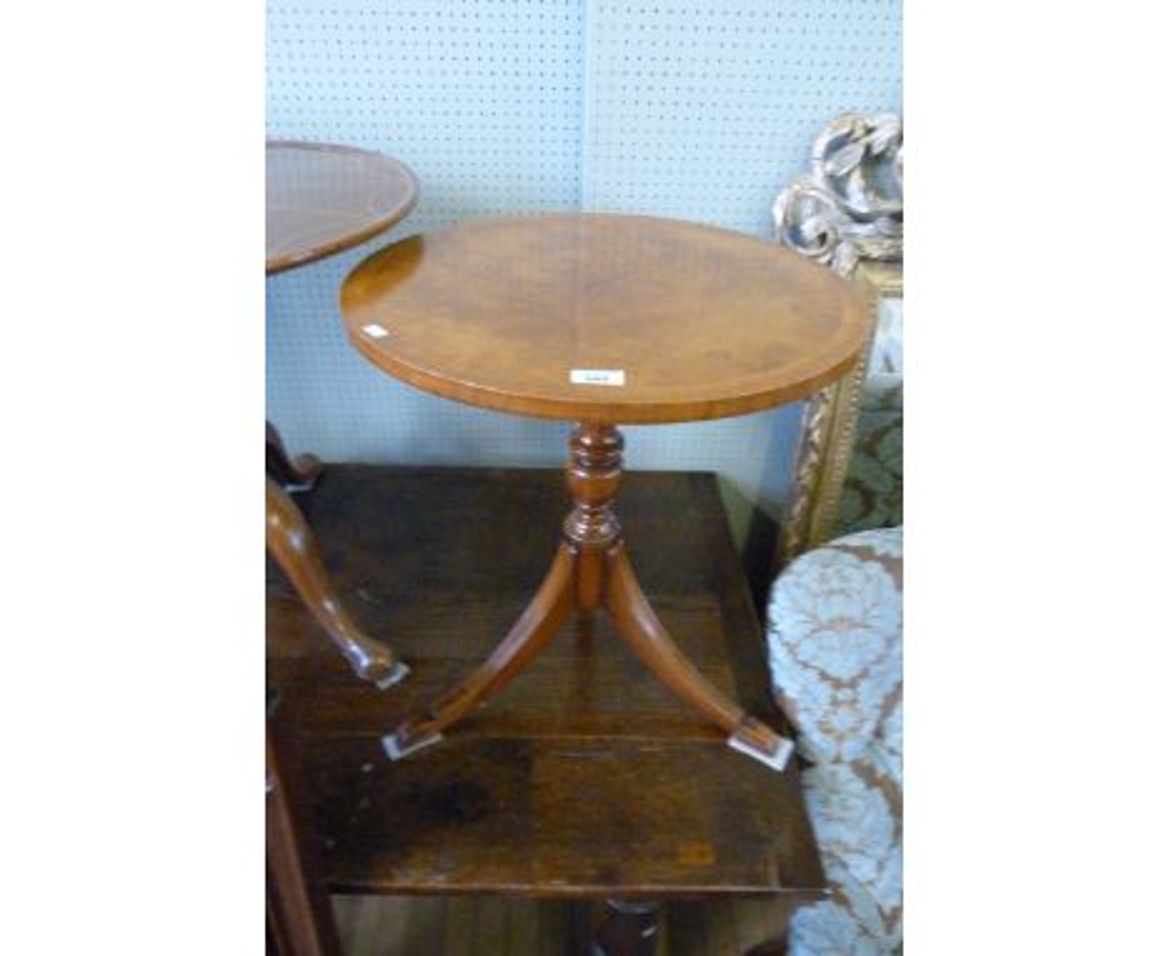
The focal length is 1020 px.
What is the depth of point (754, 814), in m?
1.084
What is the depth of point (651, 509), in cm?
151.2
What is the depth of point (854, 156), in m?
1.284
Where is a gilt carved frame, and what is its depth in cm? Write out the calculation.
Position in the image: (859, 254)
Edges: (799, 554), (859, 113)
Span in the image = √((859 - 799)² + (554 - 113)²) = 445 px
Physical span ≈ 56.7 cm
Distance = focal length · physical span / span in the image = 1020 · 56.7 / 445 = 130.0 cm
